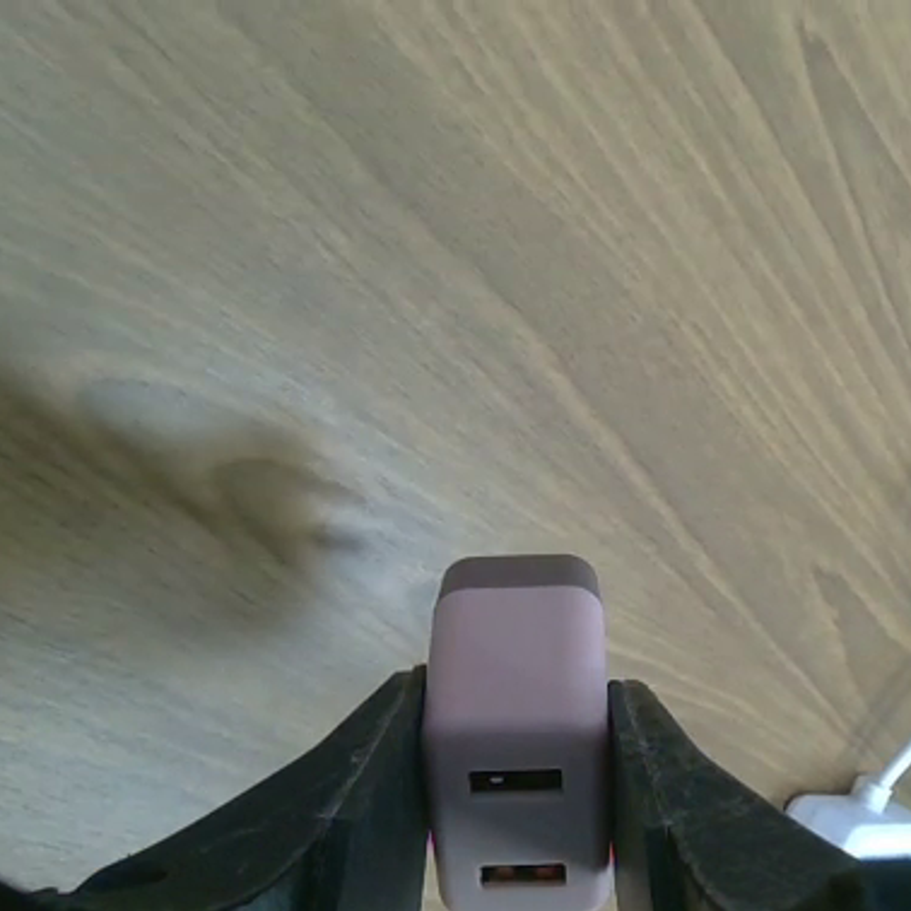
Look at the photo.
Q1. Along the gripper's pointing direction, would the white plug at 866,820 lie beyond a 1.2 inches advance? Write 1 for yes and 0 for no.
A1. 1

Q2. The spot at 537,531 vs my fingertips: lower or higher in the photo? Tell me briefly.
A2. In the photo, the spot at 537,531 appears higher than the fingertips.

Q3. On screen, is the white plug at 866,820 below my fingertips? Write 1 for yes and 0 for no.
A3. 1.

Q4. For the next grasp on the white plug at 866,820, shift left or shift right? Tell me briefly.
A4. The answer is right.

